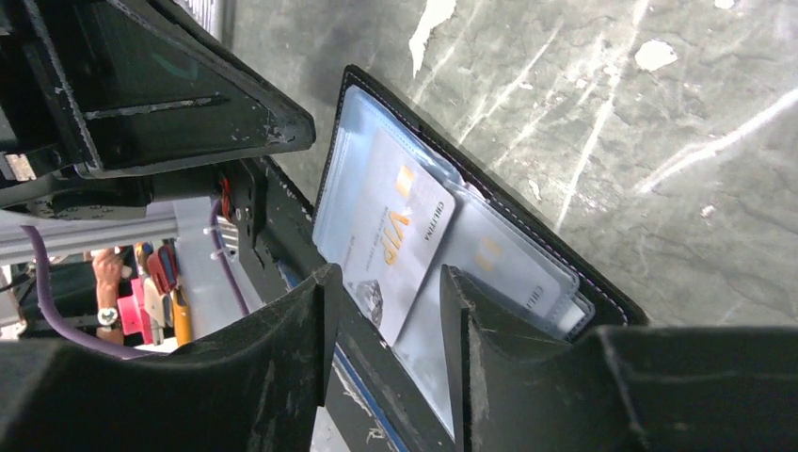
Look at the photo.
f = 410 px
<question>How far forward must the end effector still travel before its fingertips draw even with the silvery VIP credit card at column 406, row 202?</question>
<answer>3.3 centimeters ahead.</answer>
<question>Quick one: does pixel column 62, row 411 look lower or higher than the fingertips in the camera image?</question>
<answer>In the camera image, pixel column 62, row 411 appears lower than the fingertips.</answer>
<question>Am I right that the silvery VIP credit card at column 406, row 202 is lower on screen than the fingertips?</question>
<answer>No.</answer>
